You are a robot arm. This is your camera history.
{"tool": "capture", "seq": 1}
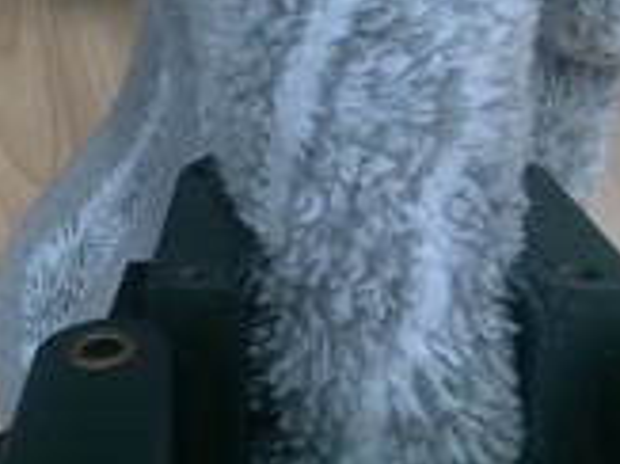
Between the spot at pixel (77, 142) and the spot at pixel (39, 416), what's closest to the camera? The spot at pixel (39, 416) is nearer the lens.
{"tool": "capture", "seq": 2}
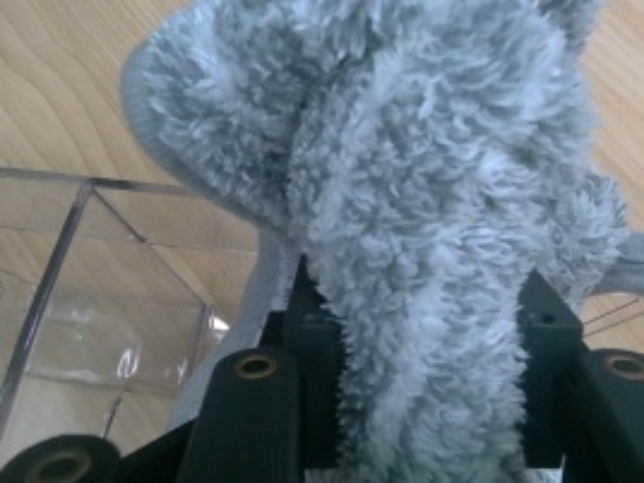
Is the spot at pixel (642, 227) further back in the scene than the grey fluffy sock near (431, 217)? Yep
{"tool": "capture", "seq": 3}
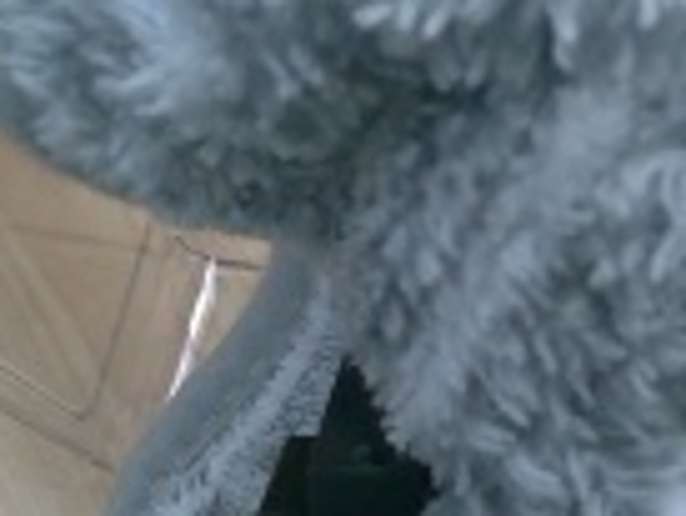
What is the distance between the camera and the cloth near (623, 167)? Looks like 67 mm.
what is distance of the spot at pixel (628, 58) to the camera It's roughly 66 mm from the lens.
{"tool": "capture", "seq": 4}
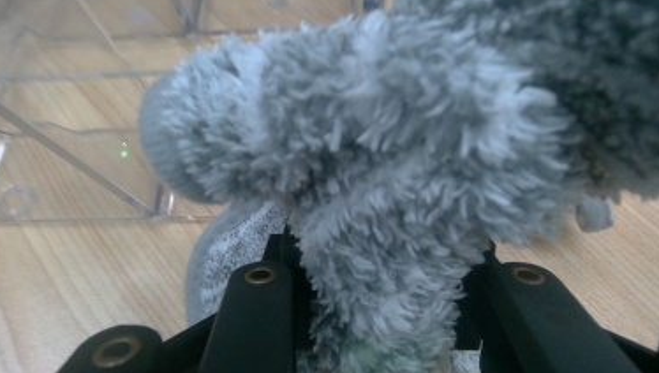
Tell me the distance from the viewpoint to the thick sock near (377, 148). 60 mm or so.
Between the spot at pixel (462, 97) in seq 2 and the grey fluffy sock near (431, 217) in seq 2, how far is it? Roughly 17 mm.
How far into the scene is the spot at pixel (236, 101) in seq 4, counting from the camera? That's 64 mm.
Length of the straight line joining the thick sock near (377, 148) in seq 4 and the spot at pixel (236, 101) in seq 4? Estimated: 25 mm.
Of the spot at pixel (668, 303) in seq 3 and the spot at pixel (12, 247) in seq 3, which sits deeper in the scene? The spot at pixel (12, 247) in seq 3 is the farther one.
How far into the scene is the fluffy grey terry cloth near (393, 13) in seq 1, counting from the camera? About 71 mm from the camera.
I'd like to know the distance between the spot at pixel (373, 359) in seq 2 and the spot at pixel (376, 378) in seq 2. Around 3 mm.
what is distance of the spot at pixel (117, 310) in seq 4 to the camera Maybe 135 mm.
